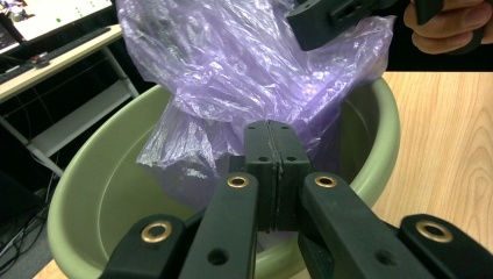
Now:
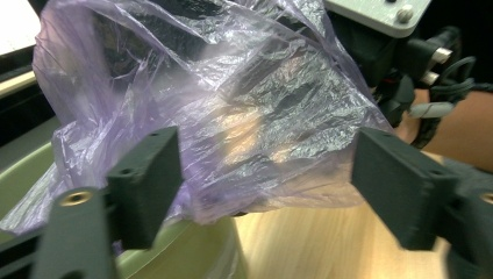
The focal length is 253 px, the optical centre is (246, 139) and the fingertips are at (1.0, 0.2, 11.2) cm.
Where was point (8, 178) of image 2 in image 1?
[115, 125]
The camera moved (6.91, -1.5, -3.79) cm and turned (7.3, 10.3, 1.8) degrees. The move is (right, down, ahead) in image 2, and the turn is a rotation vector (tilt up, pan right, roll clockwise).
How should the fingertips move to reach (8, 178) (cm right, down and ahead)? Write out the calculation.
Same point in image 1: (115, 125)
Lens distortion: small
With the camera's turn undone = (115, 125) rotated by (-7.3, -10.3, -1.8) degrees = (50, 163)
Shift in x = 50 - 8 = 42 px
Pixels from centre = 50 - 246 = -196 px
Depth = (focal length * move right - pixels from centre * move ahead) / shift = (253 * 6.91 - (-196) * (-3.79)) / 42 = (1748.23 - 742.84) / 42 = 1005.39 / 42 = 23.9 cm
Right of the camera ≈ -22.7 cm
Down from the camera ≈ 3.7 cm
Offset = (right, down, depth) - fingertips = (-22.7, 3.7, 23.9) - (1.0, 0.2, 11.2) = (-23.7, 3.5, 12.7) cm
Between the fingers? no
